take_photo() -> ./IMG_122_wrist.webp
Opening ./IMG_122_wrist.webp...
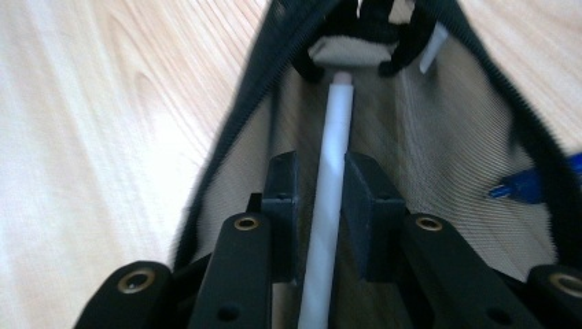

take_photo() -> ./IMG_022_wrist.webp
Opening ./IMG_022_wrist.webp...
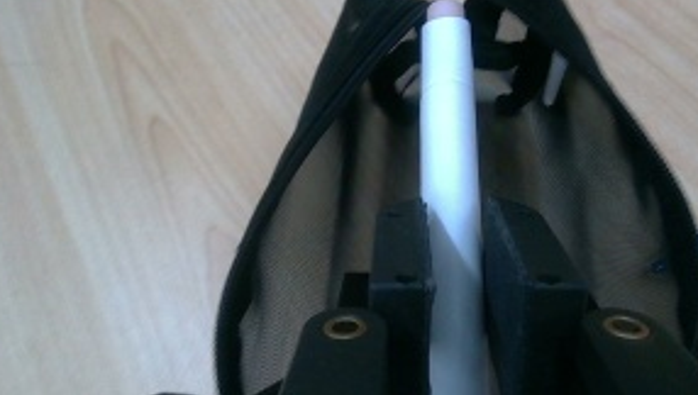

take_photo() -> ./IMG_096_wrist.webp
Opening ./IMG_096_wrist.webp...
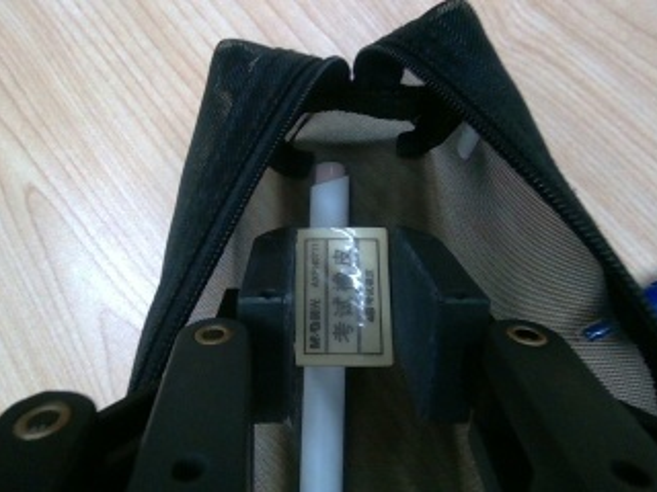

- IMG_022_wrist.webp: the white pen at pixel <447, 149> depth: 0.120 m.
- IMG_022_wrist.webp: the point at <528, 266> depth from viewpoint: 0.077 m.
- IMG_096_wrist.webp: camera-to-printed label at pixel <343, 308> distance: 0.097 m.
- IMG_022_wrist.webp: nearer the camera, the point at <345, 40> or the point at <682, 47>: The point at <345, 40>.
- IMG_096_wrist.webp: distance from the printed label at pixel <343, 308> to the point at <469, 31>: 0.067 m.
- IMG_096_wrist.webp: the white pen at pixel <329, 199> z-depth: 0.146 m.
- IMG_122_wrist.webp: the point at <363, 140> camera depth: 0.155 m.
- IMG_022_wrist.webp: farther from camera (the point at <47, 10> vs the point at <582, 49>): The point at <47, 10>.
